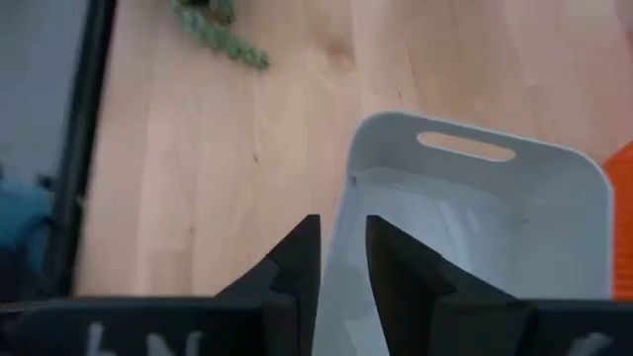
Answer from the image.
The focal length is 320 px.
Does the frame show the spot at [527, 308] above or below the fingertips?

below

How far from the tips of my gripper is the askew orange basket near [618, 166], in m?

0.270 metres

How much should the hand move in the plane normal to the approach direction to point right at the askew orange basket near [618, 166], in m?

right 0.228 metres, then down 0.023 metres

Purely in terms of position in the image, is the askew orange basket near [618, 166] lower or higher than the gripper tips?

higher

